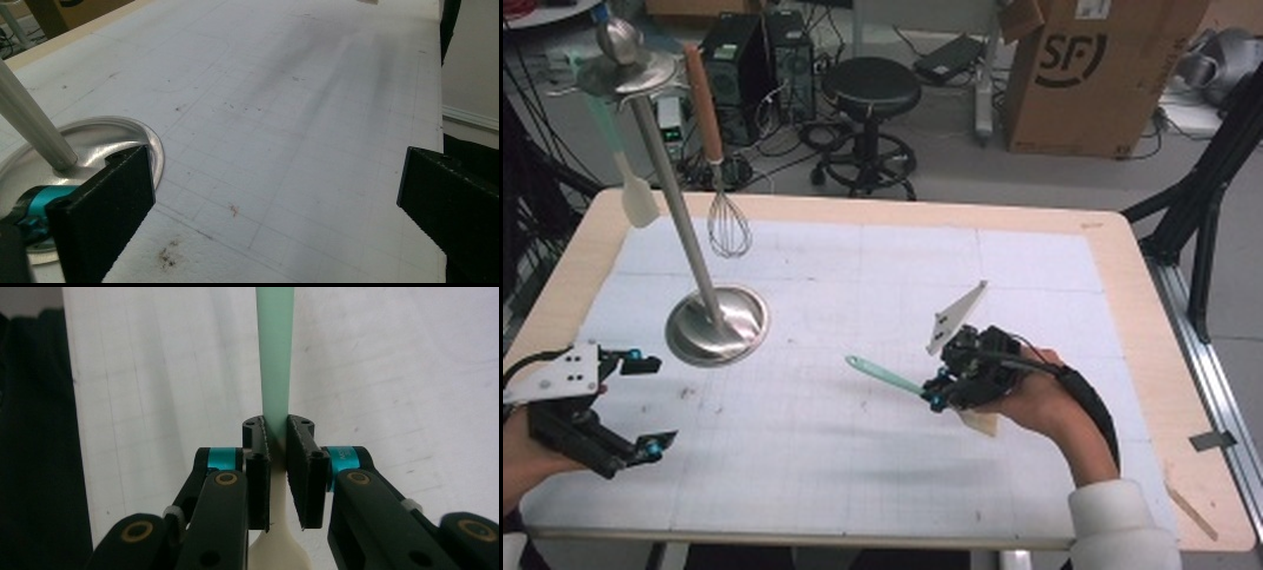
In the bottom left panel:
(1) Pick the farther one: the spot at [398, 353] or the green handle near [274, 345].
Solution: The spot at [398, 353] is the farther one.
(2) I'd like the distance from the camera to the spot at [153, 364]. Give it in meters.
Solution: It's 0.202 m away.
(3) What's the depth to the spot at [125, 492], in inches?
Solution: 7.3 in, roughly.
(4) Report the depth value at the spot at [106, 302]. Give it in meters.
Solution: 0.214 m from the camera.
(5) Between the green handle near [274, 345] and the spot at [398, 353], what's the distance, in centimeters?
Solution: It's about 15.2 cm.
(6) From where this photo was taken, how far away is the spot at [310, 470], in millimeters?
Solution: Somewhere near 75 mm.
